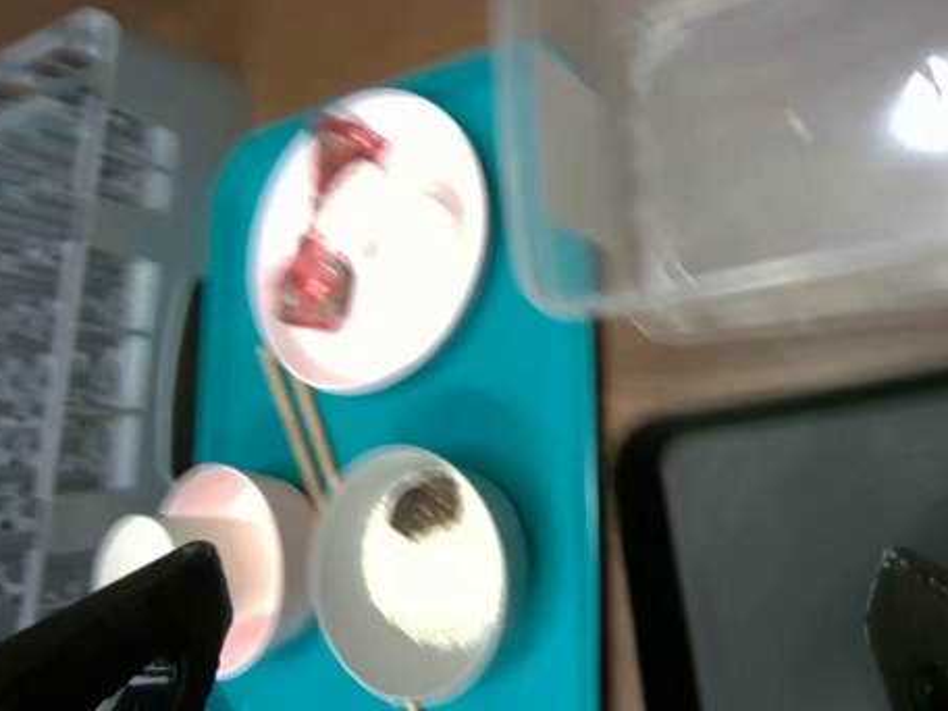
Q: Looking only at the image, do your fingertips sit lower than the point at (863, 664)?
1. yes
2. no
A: 2
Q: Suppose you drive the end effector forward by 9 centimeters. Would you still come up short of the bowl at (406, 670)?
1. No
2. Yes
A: 2
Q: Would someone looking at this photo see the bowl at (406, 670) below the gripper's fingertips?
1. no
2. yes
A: 2
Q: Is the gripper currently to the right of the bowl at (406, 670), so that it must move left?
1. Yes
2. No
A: 1
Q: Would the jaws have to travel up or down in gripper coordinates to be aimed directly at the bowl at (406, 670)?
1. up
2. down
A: 2
